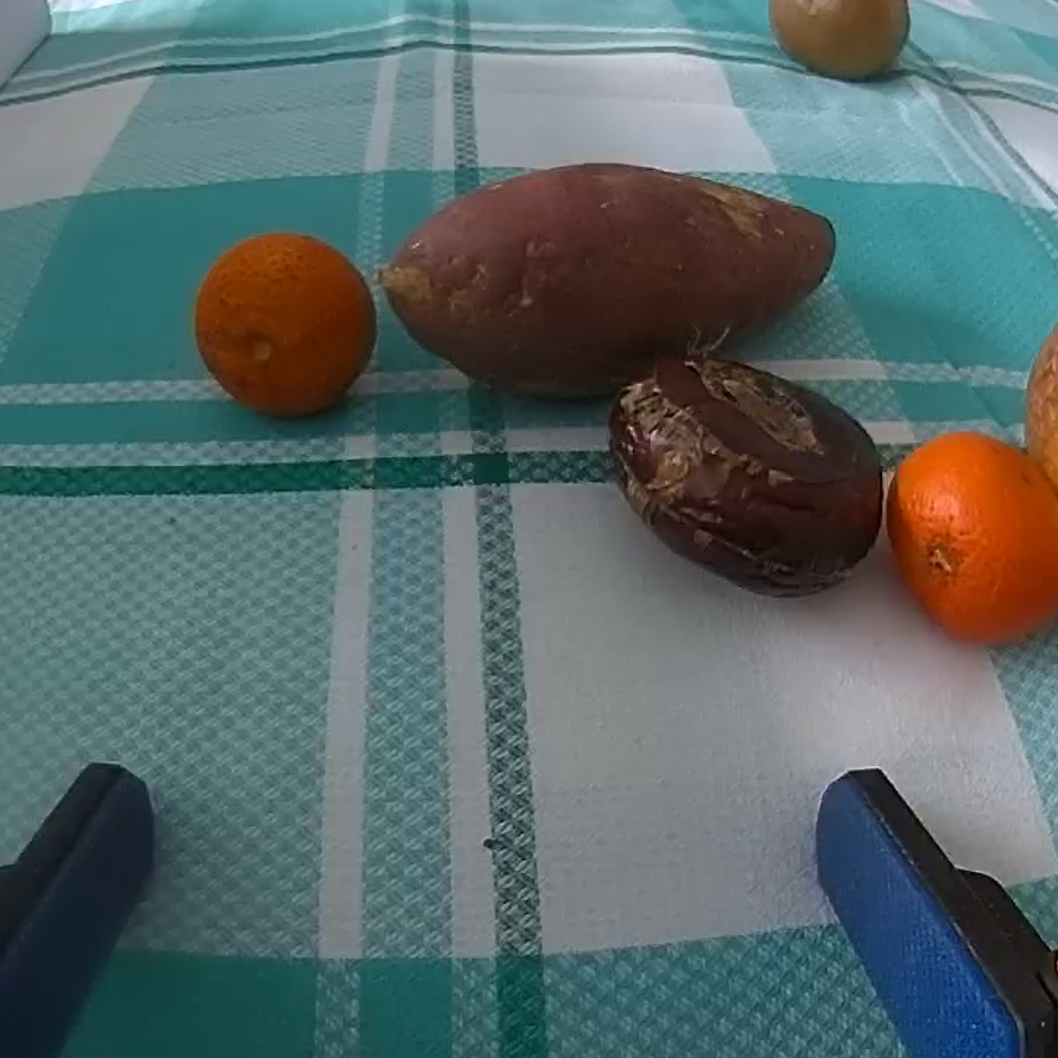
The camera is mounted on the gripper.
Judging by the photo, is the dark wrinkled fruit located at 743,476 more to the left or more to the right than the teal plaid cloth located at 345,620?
Right
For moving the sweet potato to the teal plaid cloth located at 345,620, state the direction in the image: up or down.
Down
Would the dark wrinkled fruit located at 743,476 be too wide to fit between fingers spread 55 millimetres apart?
No
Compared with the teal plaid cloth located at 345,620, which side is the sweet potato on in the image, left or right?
Right
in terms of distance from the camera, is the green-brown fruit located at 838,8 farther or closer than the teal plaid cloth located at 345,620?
Farther
